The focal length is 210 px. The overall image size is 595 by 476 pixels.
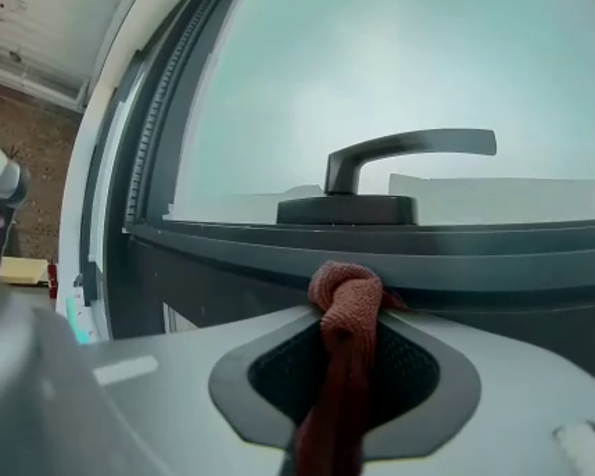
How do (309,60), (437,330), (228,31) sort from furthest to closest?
(228,31) > (309,60) > (437,330)

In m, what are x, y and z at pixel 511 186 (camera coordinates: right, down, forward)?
(0.164, -0.034, 0.105)

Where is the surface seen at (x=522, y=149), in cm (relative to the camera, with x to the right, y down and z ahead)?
(17.7, -6.6, 9.5)

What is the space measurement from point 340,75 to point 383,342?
0.257m

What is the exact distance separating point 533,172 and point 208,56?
0.636 meters

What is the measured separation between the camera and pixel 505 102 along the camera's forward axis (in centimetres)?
9.6

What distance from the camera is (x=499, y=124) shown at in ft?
0.338

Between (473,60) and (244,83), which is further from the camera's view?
(244,83)

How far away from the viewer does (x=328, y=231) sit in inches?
5.21

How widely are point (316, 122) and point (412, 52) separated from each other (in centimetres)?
13.4

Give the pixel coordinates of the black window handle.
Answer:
(384,150)

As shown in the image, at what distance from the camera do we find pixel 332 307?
3.70 inches

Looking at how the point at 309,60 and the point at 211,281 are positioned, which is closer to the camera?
the point at 211,281

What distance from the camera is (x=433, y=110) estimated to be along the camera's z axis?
0.137 m

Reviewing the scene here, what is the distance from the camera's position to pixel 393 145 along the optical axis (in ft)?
0.421

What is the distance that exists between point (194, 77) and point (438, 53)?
48.9 cm

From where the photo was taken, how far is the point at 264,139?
0.257 meters

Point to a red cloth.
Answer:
(329, 410)

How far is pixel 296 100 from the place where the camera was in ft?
0.749
